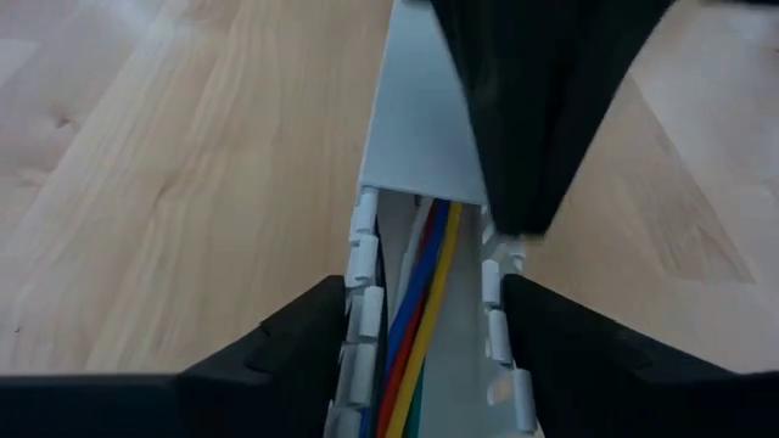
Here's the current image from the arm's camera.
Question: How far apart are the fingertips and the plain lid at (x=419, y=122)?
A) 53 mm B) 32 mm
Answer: A

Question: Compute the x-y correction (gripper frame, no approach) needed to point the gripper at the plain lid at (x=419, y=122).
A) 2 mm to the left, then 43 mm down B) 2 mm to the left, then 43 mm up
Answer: B

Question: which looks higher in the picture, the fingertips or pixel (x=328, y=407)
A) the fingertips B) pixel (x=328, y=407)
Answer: A

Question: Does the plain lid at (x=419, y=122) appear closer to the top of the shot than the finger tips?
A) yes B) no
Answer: A

